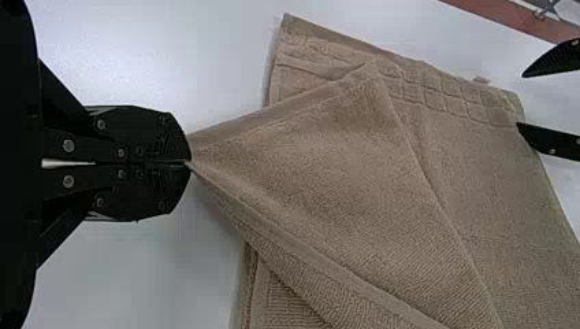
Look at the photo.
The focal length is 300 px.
In this picture, how far from the camera is the towel at 328,178?
[A] 10in
[B] 17in
A
In this picture, how far from the camera is the spot at pixel 315,161?
[A] 4in
[B] 6in
[C] 10in
C
In this picture, how far from the camera is the spot at pixel 144,262?
[A] 13in
[B] 7in
[C] 25in
B
In this picture, how far from the camera is the spot at pixel 230,17?
[A] 13in
[B] 3in
[C] 6in
A
In this picture, how far from the camera is the spot at pixel 316,54?
[A] 13in
[B] 8in
A
In this picture, how far from the camera is the spot at pixel 162,33?
[A] 11in
[B] 6in
[C] 20in
A
What's the camera depth reading for the spot at pixel 85,303?
[A] 3in
[B] 5in
[C] 2in
[D] 7in
D
